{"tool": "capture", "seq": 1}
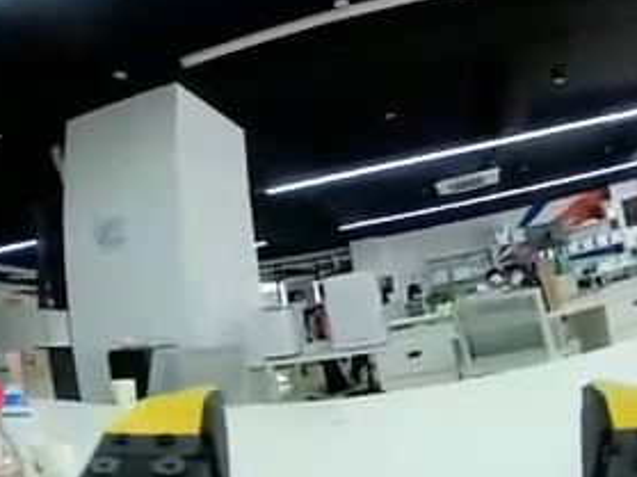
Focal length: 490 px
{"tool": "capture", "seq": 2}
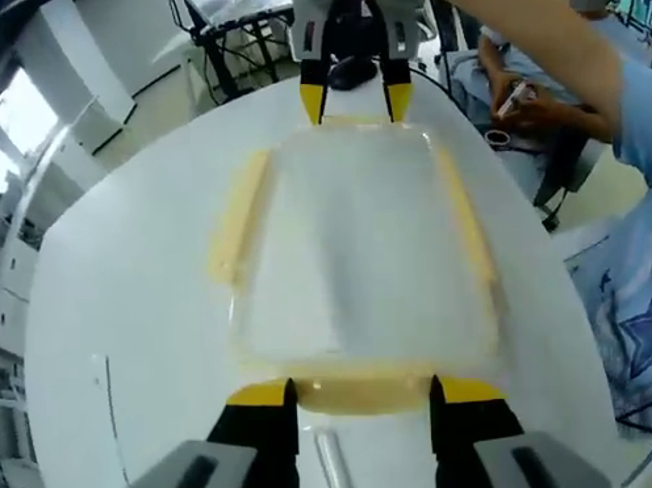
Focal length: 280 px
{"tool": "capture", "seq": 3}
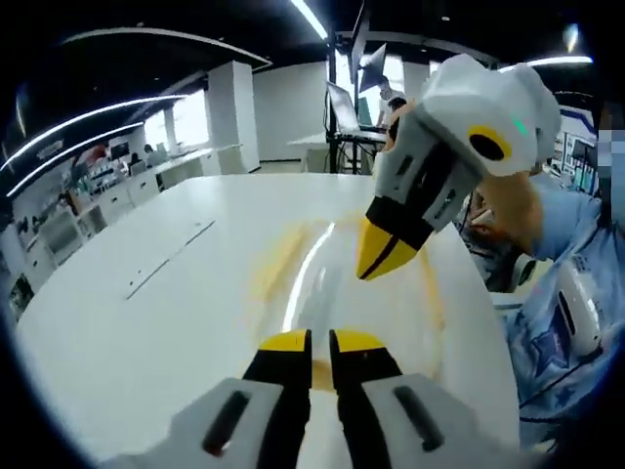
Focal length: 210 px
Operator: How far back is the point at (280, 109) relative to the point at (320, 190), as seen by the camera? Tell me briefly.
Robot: 11.9ft more distance.
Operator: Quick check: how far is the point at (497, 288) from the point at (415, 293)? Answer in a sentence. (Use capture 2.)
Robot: It comes to 0.3ft.
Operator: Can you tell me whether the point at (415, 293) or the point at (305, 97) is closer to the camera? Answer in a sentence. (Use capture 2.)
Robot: The closer one is the point at (415, 293).
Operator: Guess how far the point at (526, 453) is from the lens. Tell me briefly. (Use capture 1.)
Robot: Somewhere near 1.7ft.
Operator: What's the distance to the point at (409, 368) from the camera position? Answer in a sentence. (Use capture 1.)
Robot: I'd say 7.9ft.
